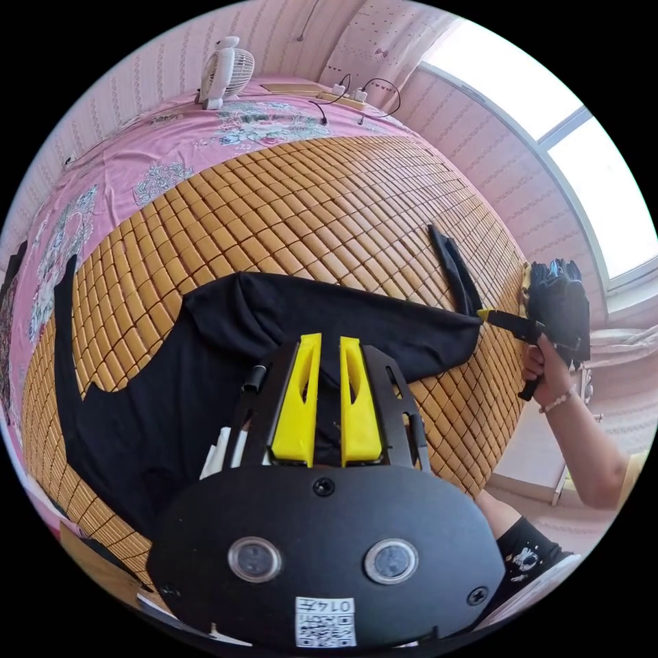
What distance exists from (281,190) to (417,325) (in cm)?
32.5

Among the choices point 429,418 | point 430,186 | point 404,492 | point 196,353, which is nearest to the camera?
point 404,492

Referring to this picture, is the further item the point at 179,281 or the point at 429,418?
the point at 429,418

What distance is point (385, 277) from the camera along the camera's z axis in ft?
0.959

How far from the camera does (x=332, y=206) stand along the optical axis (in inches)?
11.58

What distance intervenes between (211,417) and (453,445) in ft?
1.257

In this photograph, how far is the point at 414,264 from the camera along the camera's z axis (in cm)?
31.7

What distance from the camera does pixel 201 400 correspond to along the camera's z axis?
18.6cm

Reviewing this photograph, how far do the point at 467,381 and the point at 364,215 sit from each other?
361mm

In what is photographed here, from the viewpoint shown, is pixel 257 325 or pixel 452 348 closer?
pixel 257 325

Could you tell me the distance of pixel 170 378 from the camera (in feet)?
0.588

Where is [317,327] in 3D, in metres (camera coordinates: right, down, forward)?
(-0.018, -0.009, 0.240)

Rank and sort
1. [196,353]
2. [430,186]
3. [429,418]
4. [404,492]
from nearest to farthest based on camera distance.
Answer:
1. [404,492]
2. [196,353]
3. [429,418]
4. [430,186]

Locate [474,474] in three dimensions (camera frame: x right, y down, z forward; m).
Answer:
(0.307, 0.300, 0.280)

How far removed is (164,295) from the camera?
0.198 meters

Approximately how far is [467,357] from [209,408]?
16.23 inches

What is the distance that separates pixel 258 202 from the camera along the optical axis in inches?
10.20

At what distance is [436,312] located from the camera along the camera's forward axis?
0.939 ft

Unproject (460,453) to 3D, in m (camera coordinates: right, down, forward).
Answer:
(0.244, 0.224, 0.276)

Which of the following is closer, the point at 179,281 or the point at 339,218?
the point at 179,281

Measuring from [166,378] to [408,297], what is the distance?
1.191 ft

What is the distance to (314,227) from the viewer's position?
0.275 metres

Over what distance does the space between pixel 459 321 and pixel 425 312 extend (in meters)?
0.082
